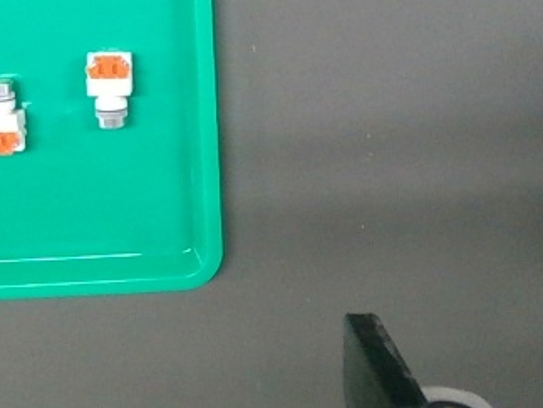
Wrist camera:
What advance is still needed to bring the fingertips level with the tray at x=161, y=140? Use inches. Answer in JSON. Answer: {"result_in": 16.7}
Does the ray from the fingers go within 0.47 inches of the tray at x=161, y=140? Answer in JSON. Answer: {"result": false}
